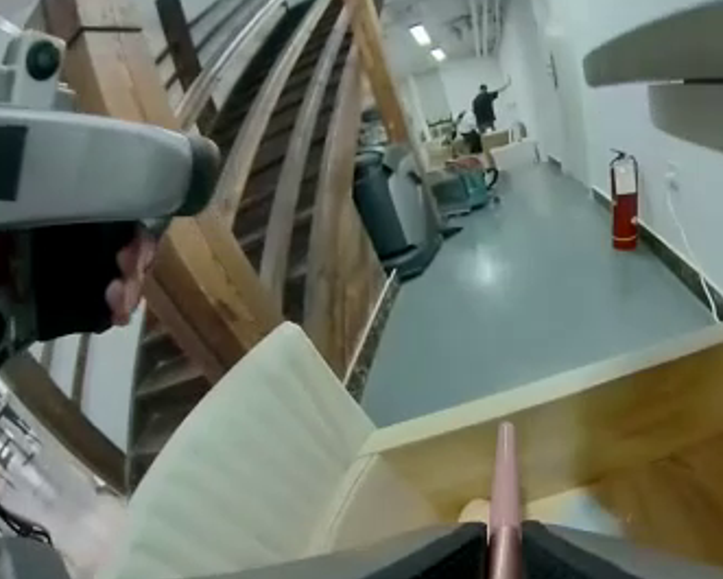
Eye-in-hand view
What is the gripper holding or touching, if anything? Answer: A thin, pinkish stick-like object.
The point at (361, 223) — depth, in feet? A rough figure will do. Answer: Around 6 ft.
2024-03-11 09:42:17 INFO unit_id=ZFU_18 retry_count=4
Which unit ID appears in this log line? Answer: The unit ID is ZFU_18.
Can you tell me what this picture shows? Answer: It is a tilted view of an indoor space with a grey floor, wooden beams and railings, a cream padded seat, a red fire extinguisher by a white wall, and people in the background.
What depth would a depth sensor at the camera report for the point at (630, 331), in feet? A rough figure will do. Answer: Around 3 ft.
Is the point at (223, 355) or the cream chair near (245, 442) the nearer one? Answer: The cream chair near (245, 442).
